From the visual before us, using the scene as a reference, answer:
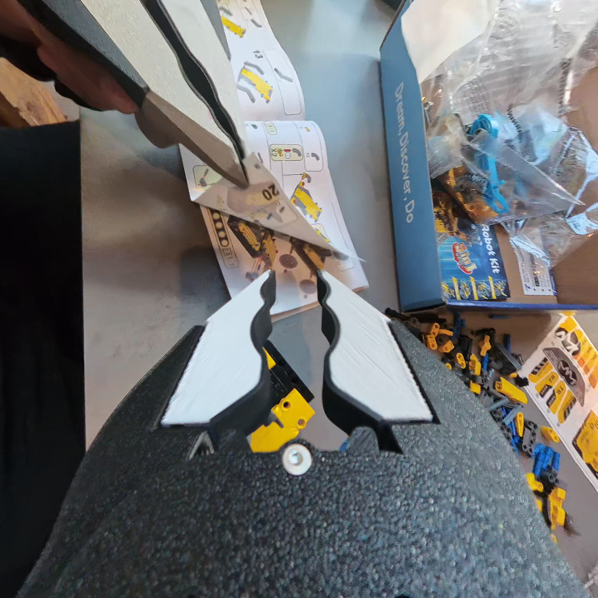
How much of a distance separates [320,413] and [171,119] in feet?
0.733

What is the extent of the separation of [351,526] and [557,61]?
0.279 m

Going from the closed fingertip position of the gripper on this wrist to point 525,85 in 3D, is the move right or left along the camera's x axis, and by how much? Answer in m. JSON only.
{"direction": "right", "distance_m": 0.174}

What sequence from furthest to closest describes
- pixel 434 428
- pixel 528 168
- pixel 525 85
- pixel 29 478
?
pixel 29 478 > pixel 525 85 > pixel 528 168 > pixel 434 428

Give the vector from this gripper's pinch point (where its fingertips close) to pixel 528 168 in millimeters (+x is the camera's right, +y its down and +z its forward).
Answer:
(153, -72, 14)

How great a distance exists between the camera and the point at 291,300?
22.3 cm

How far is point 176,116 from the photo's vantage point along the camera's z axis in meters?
0.127

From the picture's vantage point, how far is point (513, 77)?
20.1 centimetres

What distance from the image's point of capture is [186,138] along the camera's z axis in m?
0.135

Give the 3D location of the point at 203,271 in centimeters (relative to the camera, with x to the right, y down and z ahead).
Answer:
(-8.0, -2.3, 20.9)

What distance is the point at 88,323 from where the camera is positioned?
0.182 metres

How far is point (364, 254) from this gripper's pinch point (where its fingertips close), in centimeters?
12.2

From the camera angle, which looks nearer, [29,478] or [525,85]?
[525,85]

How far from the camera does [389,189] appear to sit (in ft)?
0.901

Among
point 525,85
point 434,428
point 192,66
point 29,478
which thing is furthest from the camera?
point 29,478

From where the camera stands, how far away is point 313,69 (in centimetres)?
27.6

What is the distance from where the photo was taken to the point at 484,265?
0.916 ft

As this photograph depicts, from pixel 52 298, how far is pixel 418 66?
1.431 ft

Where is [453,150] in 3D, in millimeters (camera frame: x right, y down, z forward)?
(109, -104, 177)

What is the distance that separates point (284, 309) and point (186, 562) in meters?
0.184

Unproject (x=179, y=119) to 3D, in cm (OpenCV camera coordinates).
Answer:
(-6.1, -9.2, 12.8)

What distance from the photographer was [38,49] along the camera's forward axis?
137mm

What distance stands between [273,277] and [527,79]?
249 mm

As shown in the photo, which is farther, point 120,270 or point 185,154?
point 185,154

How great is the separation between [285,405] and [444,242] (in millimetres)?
235

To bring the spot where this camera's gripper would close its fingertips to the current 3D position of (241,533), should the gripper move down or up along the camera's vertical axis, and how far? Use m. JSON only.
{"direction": "down", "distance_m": 0.053}

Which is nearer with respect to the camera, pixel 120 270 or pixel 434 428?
pixel 434 428
